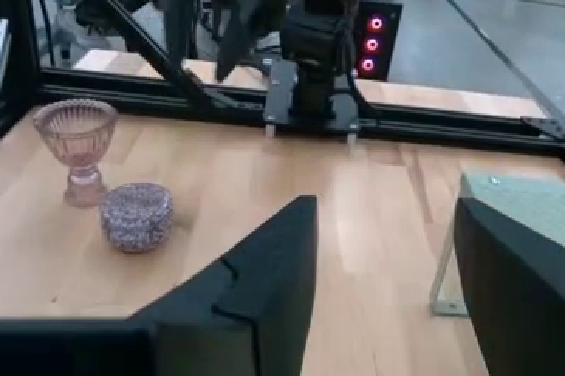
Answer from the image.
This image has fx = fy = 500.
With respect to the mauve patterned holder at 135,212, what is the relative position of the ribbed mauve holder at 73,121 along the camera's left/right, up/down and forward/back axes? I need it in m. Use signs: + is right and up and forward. [-0.075, 0.080, 0.038]
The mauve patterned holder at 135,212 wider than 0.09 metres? No.
